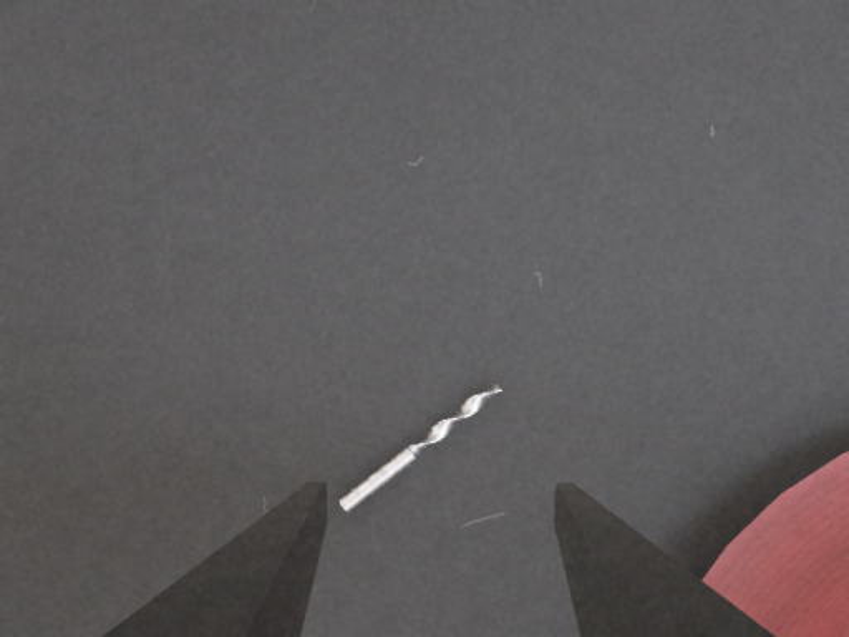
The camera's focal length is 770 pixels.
Question: Along the tool's pointing axis, how far past the tip is the drill bit at [412, 452]? No need to be exact.
Answer: The drill bit at [412, 452] is 84 millimeters ahead.

Question: Gripper needs to go left or right to reach the spot at [514, 423]?
Answer: That's right.

Question: how far do my fingers have to go to hit the spot at [843, 0], each way
No need to be exact.
Answer: About 136 millimeters right, 116 millimeters up and 144 millimeters forward.

Question: fingertips to the spot at [514, 423], forward component along the gripper's pointing direction only? No need to be exact.
Answer: Estimated 93 millimeters.

Question: With respect to the gripper, is the spot at [42, 473] located on the left or on the right?
Answer: left

Question: What lateral offset separates the drill bit at [412, 452] from the gripper's fingertips? No need to be exact.
Answer: Best guess: 9 millimeters left.

